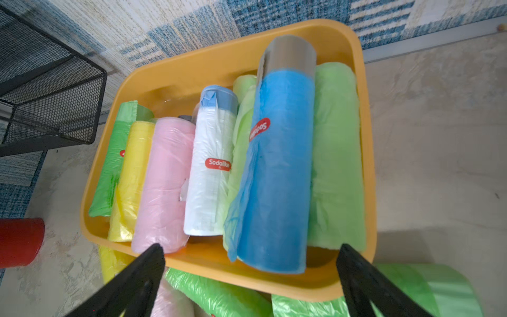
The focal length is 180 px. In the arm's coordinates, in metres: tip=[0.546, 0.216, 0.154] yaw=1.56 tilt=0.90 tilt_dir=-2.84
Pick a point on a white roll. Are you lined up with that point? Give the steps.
White roll: at (212, 155)
Where the gripper would land if lowered vertically: (256, 257)
Offset right in the picture: about -0.058 m
Offset up in the picture: about 0.077 m
Picture right, in the arm's axes = (cos(yaw), sin(yaw)) = (cos(1.56), sin(1.56)) = (0.011, 1.000)
Picture up, in the arm's axes = (-sin(yaw), cos(yaw)) = (-1.000, 0.011)
Move = offset right * picture right + offset up * picture up = -0.058 * (0.011, 1.000) + 0.077 * (-1.000, 0.011) = (-0.078, -0.057) m
Goal = tip + move = (0.546, 0.216) + (-0.078, -0.057) = (0.468, 0.159) m
Distance to move = sqrt((-0.078)^2 + (-0.057)^2) = 0.097 m
Lined up (within 0.02 m)? 0.097 >= 0.02, so no
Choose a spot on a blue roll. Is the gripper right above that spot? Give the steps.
Blue roll: at (266, 222)
Where the gripper would land if lowered vertically: (256, 257)
Offset right in the picture: about 0.007 m
Offset up in the picture: about 0.017 m
Picture right, in the arm's axes = (cos(yaw), sin(yaw)) = (cos(1.56), sin(1.56)) = (0.011, 1.000)
Picture up, in the arm's axes = (-sin(yaw), cos(yaw)) = (-1.000, 0.011)
Move = offset right * picture right + offset up * picture up = 0.007 * (0.011, 1.000) + 0.017 * (-1.000, 0.011) = (-0.017, 0.007) m
Goal = tip + move = (0.546, 0.216) + (-0.017, 0.007) = (0.529, 0.223) m
Distance to move = sqrt((-0.017)^2 + 0.007^2) = 0.018 m
Lined up (within 0.02 m)? 0.018 < 0.02, so yes
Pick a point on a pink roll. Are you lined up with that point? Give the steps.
Pink roll: at (161, 217)
Where the gripper would land if lowered vertically: (256, 257)
Offset right in the picture: about -0.112 m
Offset up in the picture: about 0.024 m
Picture right, in the arm's axes = (cos(yaw), sin(yaw)) = (cos(1.56), sin(1.56)) = (0.011, 1.000)
Picture up, in the arm's axes = (-sin(yaw), cos(yaw)) = (-1.000, 0.011)
Move = offset right * picture right + offset up * picture up = -0.112 * (0.011, 1.000) + 0.024 * (-1.000, 0.011) = (-0.025, -0.112) m
Goal = tip + move = (0.546, 0.216) + (-0.025, -0.112) = (0.521, 0.104) m
Distance to move = sqrt((-0.025)^2 + (-0.112)^2) = 0.115 m
Lined up (within 0.02 m)? 0.115 >= 0.02, so no
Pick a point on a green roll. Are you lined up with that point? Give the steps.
Green roll: at (132, 112)
Where the gripper would land if lowered vertically: (256, 257)
Offset right in the picture: about -0.187 m
Offset up in the picture: about 0.151 m
Picture right, in the arm's axes = (cos(yaw), sin(yaw)) = (cos(1.56), sin(1.56)) = (0.011, 1.000)
Picture up, in the arm's axes = (-sin(yaw), cos(yaw)) = (-1.000, 0.011)
Move = offset right * picture right + offset up * picture up = -0.187 * (0.011, 1.000) + 0.151 * (-1.000, 0.011) = (-0.153, -0.185) m
Goal = tip + move = (0.546, 0.216) + (-0.153, -0.185) = (0.393, 0.031) m
Distance to move = sqrt((-0.153)^2 + (-0.185)^2) = 0.240 m
Lined up (within 0.02 m)? 0.240 >= 0.02, so no
